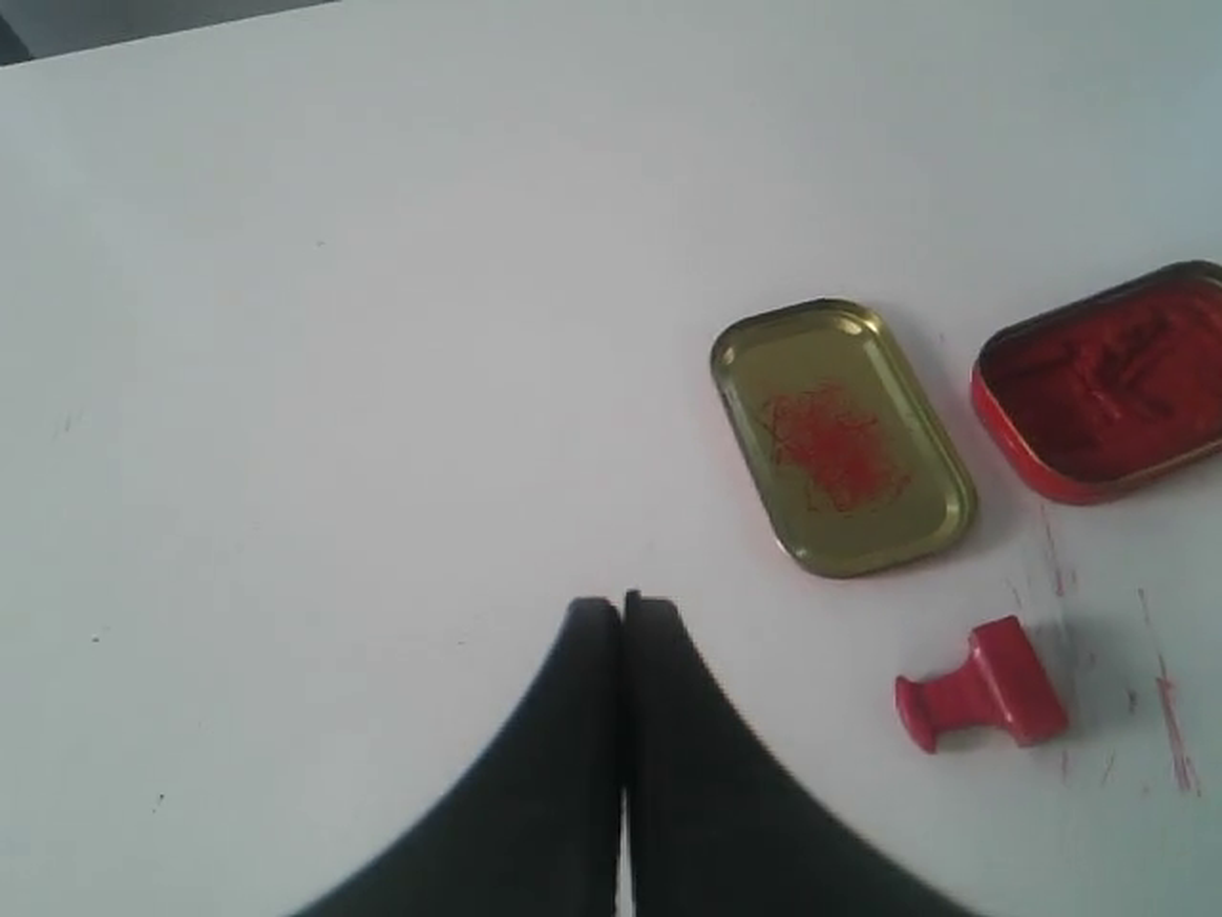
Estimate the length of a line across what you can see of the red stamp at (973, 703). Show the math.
Real span ≈ 5.4 cm
Endpoints: (909, 735), (1044, 668)
Apparent span = √((1044 - 909)² + (735 - 668)²) = 151 px
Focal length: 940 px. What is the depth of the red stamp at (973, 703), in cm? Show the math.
Distance from the camera = focal length × real span / apparent span = 940 × 5.4 / 151 = 33.6 cm
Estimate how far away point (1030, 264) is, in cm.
46.0
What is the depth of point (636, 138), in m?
0.539
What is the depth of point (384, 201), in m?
0.532
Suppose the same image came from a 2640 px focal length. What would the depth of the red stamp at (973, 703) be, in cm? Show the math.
Distance from the camera = focal length × real span / apparent span = 2640 × 5.4 / 151 = 94.4 cm
